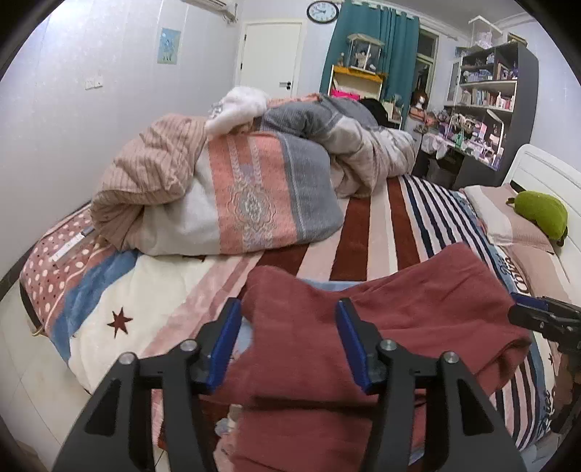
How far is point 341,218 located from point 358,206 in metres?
0.157

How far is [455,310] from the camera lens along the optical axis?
166 mm

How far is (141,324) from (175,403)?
293 millimetres

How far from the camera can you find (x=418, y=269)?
20.1 centimetres

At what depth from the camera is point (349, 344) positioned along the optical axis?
0.089 m

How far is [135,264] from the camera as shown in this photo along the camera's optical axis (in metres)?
0.342

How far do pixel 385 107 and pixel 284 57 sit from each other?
1.500 m

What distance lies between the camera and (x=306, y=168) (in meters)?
0.476

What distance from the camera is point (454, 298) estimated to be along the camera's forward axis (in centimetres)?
17.1

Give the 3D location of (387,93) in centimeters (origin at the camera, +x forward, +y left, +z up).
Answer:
(206.7, -120.4, 184.9)

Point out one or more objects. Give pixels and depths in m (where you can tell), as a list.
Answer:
- bulky rolled quilt (225, 196): 0.396 m
- beige pillow (508, 221)
- green plush toy (543, 214)

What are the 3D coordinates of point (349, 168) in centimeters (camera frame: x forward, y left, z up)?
(65.8, -19.2, 24.1)

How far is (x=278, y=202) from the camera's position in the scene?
44.8 cm

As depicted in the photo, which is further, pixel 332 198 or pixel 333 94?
pixel 333 94

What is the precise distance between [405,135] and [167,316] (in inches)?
47.83

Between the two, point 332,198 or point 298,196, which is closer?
point 298,196

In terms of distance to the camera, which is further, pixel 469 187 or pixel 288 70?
pixel 288 70

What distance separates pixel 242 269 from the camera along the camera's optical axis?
1.276ft
